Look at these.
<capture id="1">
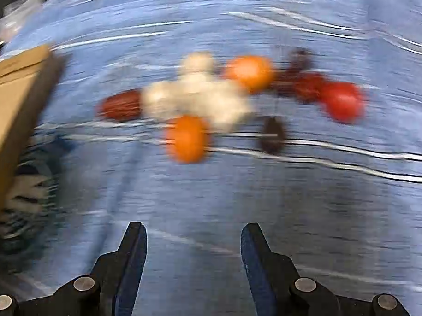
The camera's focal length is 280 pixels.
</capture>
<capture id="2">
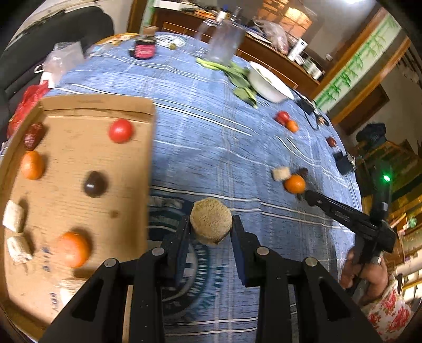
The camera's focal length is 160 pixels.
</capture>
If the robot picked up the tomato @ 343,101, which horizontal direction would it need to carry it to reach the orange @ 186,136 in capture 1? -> Left.
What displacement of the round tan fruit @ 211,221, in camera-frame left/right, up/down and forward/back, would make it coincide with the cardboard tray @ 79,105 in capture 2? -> Left 18.4cm; up 13.0cm; forward 4.8cm.
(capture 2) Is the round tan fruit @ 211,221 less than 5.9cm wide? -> Yes.
